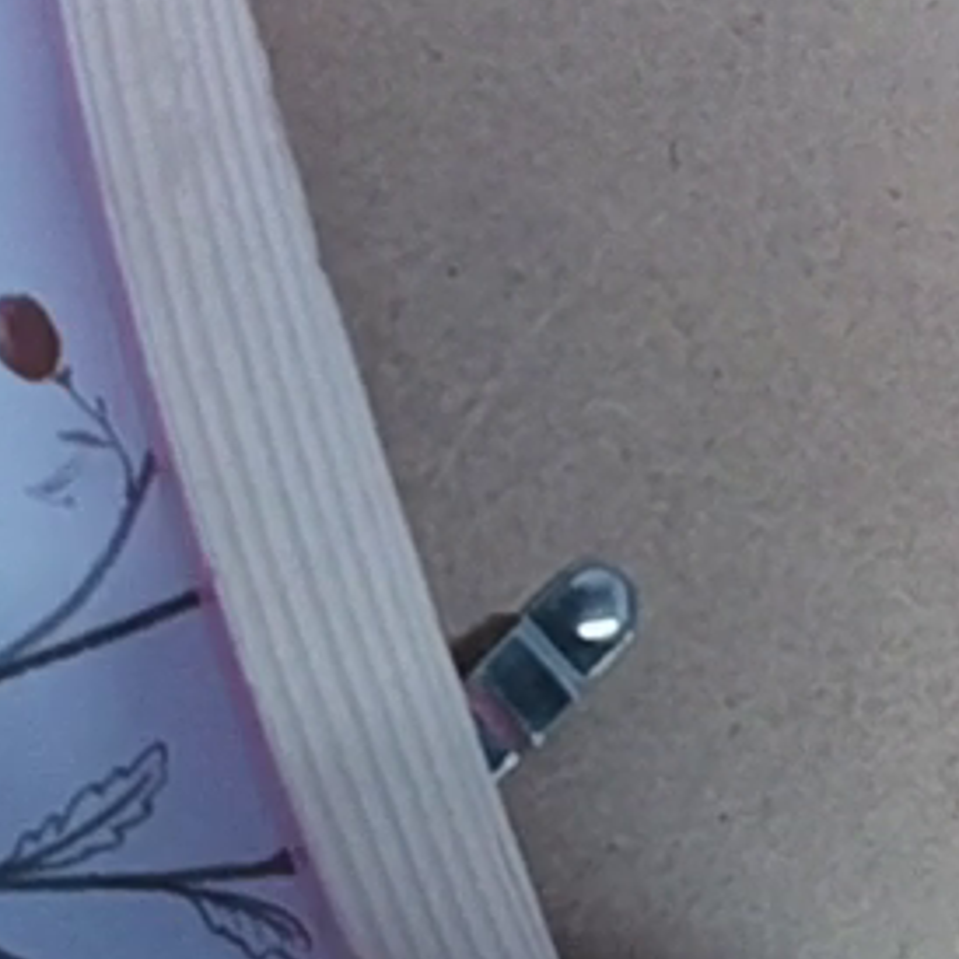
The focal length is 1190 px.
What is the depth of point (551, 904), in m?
0.103
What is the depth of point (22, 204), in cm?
9.0
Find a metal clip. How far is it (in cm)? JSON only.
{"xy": [533, 659], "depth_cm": 10.5}
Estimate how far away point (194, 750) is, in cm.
9.3
